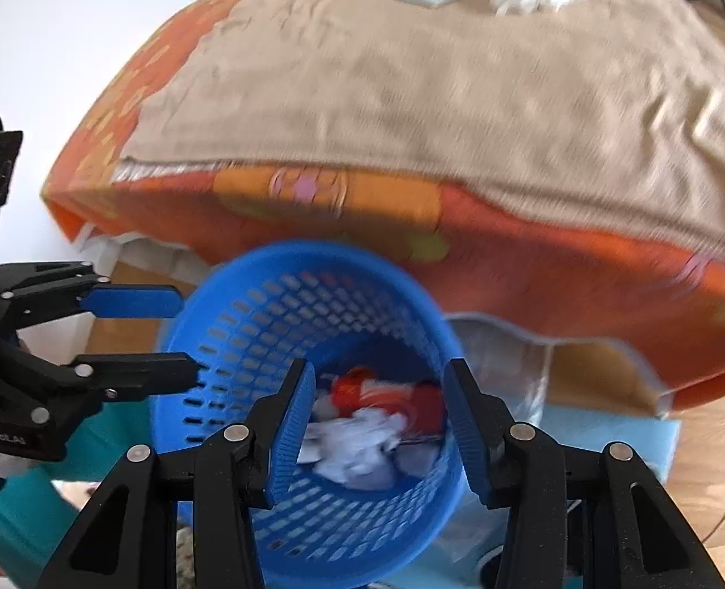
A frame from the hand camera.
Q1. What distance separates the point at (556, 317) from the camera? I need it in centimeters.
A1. 23.7 centimeters from the camera.

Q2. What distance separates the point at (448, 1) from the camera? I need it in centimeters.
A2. 21.4 centimeters from the camera.

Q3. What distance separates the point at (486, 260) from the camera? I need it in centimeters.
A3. 18.6 centimeters from the camera.

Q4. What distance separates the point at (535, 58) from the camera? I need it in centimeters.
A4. 16.7 centimeters from the camera.

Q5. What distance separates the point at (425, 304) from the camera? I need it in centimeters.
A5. 20.0 centimeters from the camera.

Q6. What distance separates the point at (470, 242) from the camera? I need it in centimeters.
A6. 17.4 centimeters from the camera.

